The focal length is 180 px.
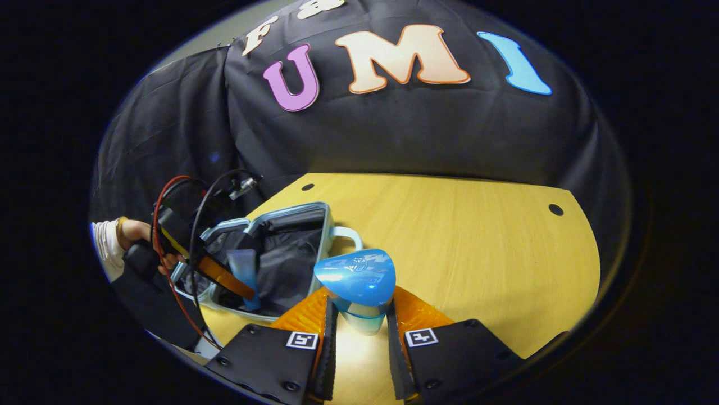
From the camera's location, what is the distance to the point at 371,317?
0.311 feet

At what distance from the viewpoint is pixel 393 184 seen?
1.896ft

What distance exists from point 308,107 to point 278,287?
0.671 m

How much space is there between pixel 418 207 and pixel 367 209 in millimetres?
136

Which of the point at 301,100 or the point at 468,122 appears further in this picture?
the point at 301,100

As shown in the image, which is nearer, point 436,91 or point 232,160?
point 436,91

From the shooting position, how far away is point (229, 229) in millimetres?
443

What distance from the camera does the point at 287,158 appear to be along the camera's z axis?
823mm

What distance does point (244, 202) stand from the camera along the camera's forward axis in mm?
1060

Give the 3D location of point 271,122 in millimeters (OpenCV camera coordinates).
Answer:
(-417, -468, 700)

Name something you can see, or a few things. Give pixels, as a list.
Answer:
- white sleeve (104, 244)

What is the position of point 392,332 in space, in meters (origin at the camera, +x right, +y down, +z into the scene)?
(0.017, 0.071, 0.070)

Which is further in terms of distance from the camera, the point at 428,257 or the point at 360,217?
the point at 360,217

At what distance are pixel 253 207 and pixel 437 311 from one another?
50.28 inches

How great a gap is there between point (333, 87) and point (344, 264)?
0.636 meters

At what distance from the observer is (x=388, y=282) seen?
82mm

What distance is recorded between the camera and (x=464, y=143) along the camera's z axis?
1.438 ft

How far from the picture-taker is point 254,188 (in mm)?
1069
